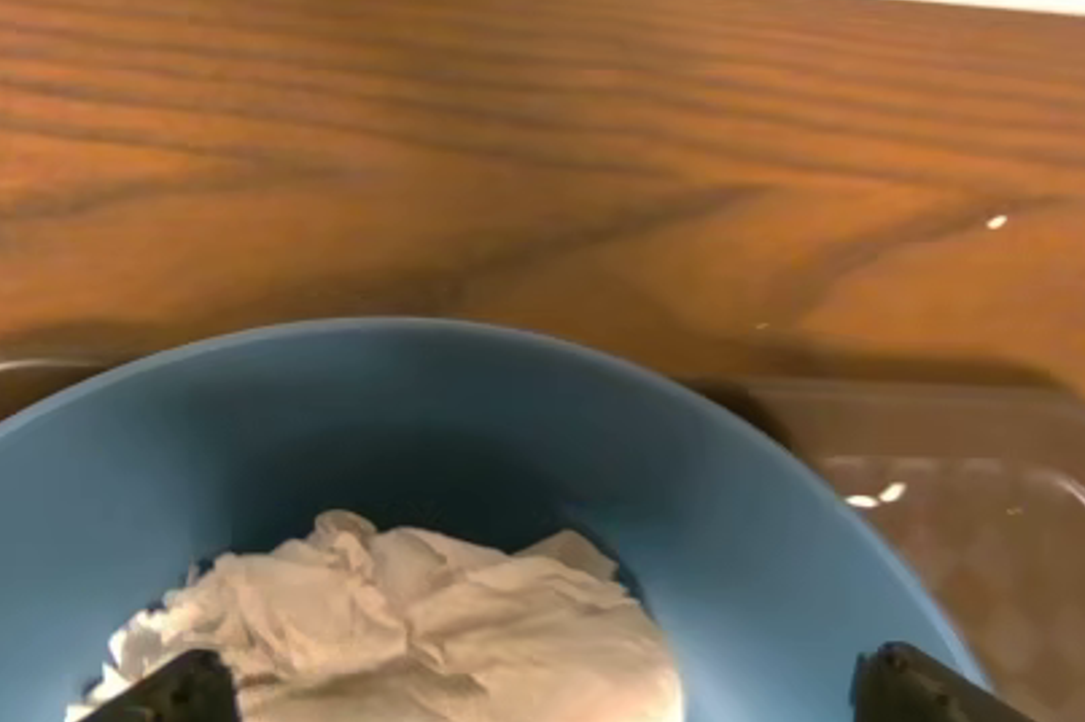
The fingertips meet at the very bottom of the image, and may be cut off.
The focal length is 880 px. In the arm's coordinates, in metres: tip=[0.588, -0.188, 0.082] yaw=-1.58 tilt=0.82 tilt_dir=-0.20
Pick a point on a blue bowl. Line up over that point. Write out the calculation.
Blue bowl: at (475, 432)
Where the gripper would land: (468, 694)
Offset right in the picture ≈ -0.001 m
Offset up in the picture ≈ 0.043 m
Picture right, in the arm's axes = (cos(yaw), sin(yaw)) = (cos(-1.58), sin(-1.58)) = (-0.009, -1.000)
Picture up, in the arm's axes = (-sin(yaw), cos(yaw)) = (1.000, -0.009)
Move = offset right × picture right + offset up × picture up = -0.001 × (-0.009, -1.000) + 0.043 × (1.000, -0.009) = (0.043, 0.001) m
Target = tip + move = (0.588, -0.188) + (0.043, 0.001) = (0.631, -0.187) m
Length of the move = √(0.043² + 0.001²) = 0.043 m
Lined up to begin with (within 0.02 m)? 0.043 ≥ 0.02, so no
